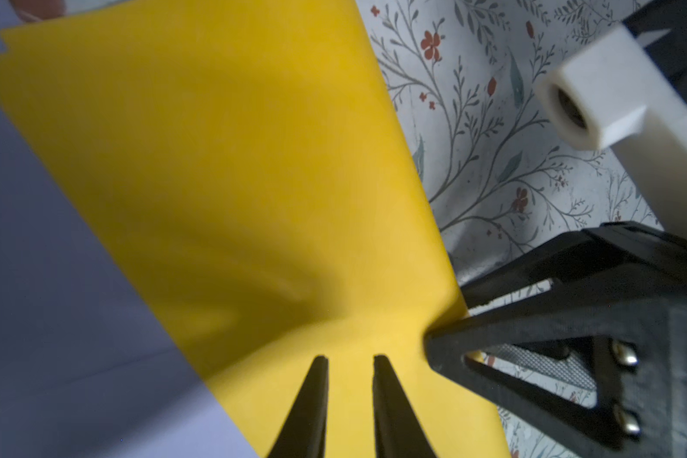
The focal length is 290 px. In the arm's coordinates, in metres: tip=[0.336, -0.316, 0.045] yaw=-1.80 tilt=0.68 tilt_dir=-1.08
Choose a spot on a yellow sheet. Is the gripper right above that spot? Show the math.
Yellow sheet: at (199, 106)
Spot straight below the gripper: (323, 344)
Offset right in the picture: about -0.041 m
Offset up in the picture: about 0.079 m
Picture right, in the arm's axes = (cos(yaw), sin(yaw)) = (cos(-1.80), sin(-1.80)) = (-0.227, -0.974)
Picture up, in the arm's axes = (-sin(yaw), cos(yaw)) = (0.974, -0.227)
Move = offset right * picture right + offset up * picture up = -0.041 * (-0.227, -0.974) + 0.079 * (0.974, -0.227) = (0.086, 0.022) m
Target = tip + move = (0.336, -0.316) + (0.086, 0.022) = (0.422, -0.294) m
Distance to move = sqrt(0.086^2 + 0.022^2) = 0.089 m
Lined up (within 0.02 m)? 0.089 >= 0.02, so no
